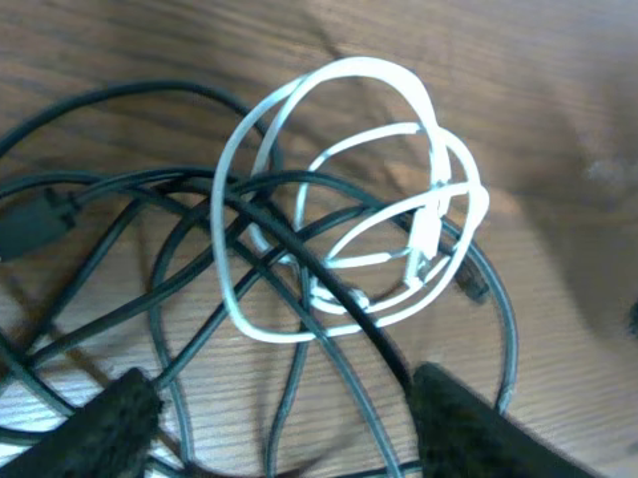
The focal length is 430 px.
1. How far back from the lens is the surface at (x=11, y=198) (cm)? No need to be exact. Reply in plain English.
From where the picture was taken, the surface at (x=11, y=198) is about 14 centimetres away.
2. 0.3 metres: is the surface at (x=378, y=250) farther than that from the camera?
Nope
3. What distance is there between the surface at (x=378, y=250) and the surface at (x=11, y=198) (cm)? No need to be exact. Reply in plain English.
Straight-line distance, the surface at (x=378, y=250) to the surface at (x=11, y=198): 16 centimetres.
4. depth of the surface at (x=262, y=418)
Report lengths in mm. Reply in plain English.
The z-distance from the camera to the surface at (x=262, y=418) is 188 millimetres.
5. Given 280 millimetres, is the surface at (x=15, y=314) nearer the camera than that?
Yep
